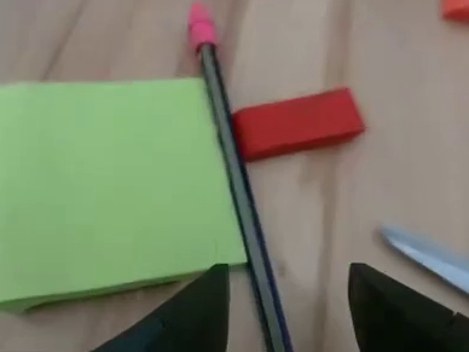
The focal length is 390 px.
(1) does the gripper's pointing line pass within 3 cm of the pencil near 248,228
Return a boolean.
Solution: true
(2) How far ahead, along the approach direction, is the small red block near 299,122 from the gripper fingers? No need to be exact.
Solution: Something like 5 cm.
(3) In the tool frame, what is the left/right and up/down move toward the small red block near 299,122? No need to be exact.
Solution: Go 1 cm right and 4 cm up.
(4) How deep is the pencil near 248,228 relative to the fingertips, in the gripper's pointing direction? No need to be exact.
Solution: About 2 cm.
